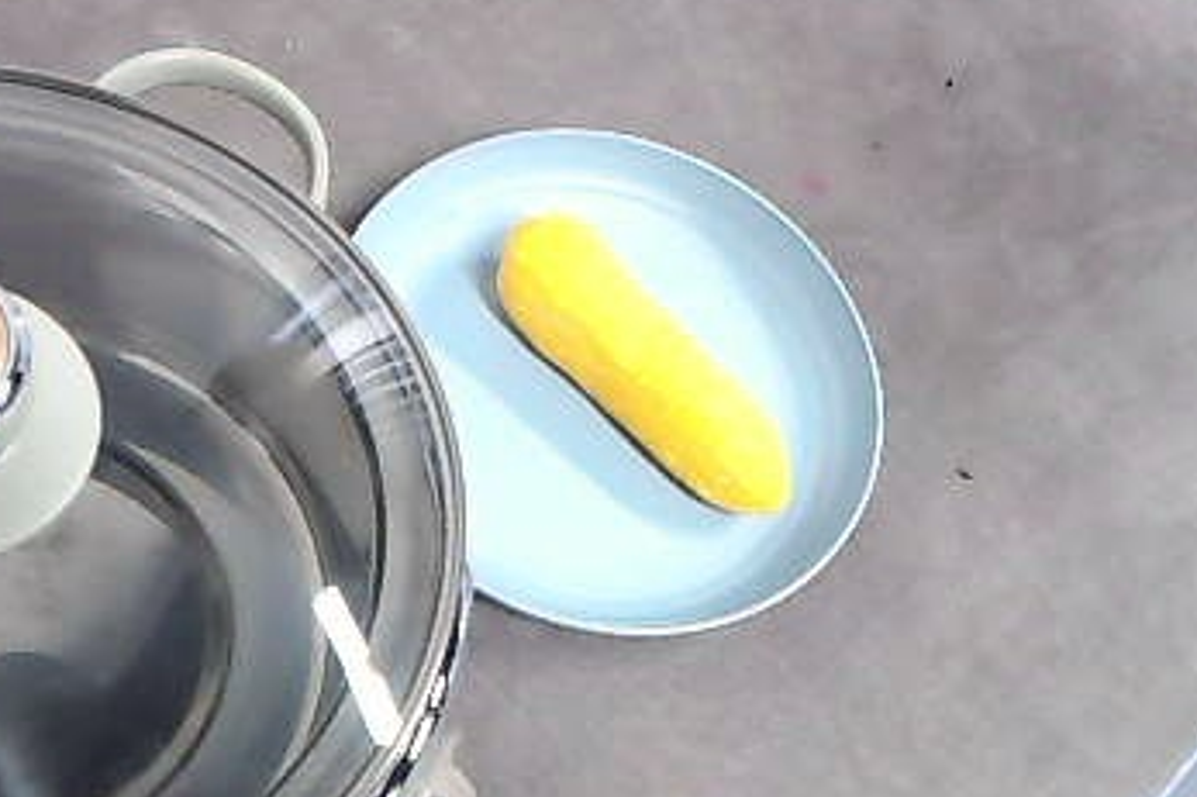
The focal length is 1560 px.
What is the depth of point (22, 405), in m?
0.316
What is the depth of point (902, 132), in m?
0.641
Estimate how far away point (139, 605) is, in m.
0.477
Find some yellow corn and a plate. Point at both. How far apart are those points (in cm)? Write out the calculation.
Yellow corn: pixel (567, 291), depth ≈ 53.4 cm
Plate: pixel (584, 539), depth ≈ 53.8 cm
Gap across the image ≈ 8.5 cm
Depth gap = 53.8 - 53.4 = 0.4 cm
Straight-line distance = √(gap across the image² + depth gap²) = √(8.5² + 0.4²) = 8.5 cm
